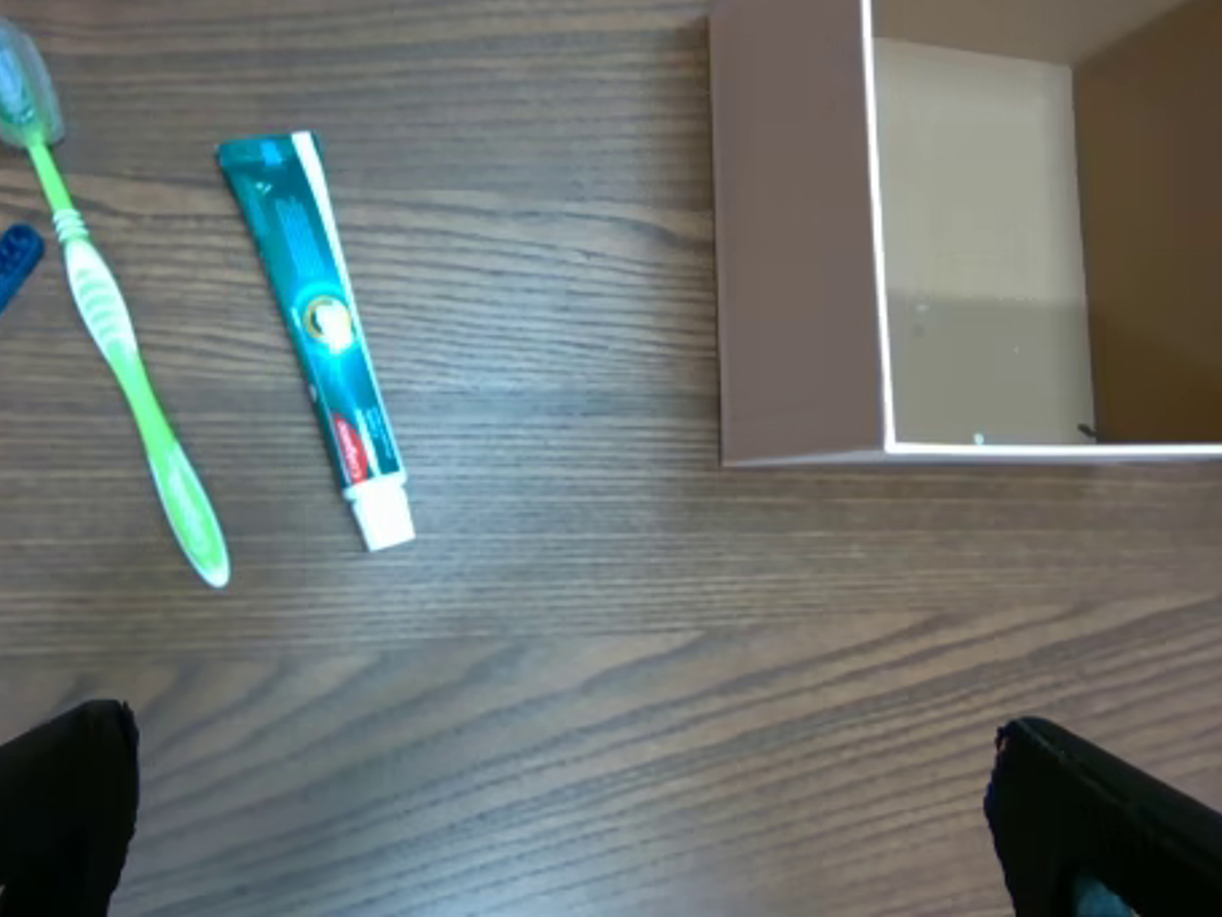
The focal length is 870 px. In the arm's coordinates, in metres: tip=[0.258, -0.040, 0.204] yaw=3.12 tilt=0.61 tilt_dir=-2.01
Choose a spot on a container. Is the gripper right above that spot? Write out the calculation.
Container: at (794, 248)
Going straight down, the gripper lands at: (392, 588)
Error right in the picture ≈ 0.117 m
Error up in the picture ≈ 0.112 m
Picture right, in the arm's axes = (cos(yaw), sin(yaw)) = (cos(3.12), sin(3.12)) = (-1.000, 0.022)
Picture up, in the arm's axes = (-sin(yaw), cos(yaw)) = (-0.022, -1.000)
Move = error right · picture right + error up · picture up = 0.117 · (-1.000, 0.022) + 0.112 · (-0.022, -1.000) = (-0.119, -0.109) m
Goal = tip + move = (0.258, -0.040) + (-0.119, -0.109) = (0.139, -0.149) m
Distance to move = √((-0.119)² + (-0.109)²) = 0.161 m
Lined up (within 0.02 m)? 0.161 ≥ 0.02, so no
